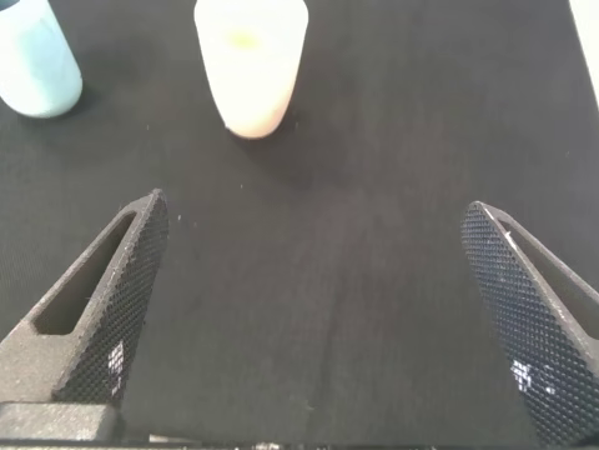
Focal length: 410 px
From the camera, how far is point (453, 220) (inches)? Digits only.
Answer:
13.6
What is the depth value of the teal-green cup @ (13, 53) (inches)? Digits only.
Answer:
11.0
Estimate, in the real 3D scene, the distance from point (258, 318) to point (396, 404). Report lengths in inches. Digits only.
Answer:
4.4
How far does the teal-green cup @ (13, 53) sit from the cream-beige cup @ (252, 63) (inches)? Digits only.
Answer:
6.7
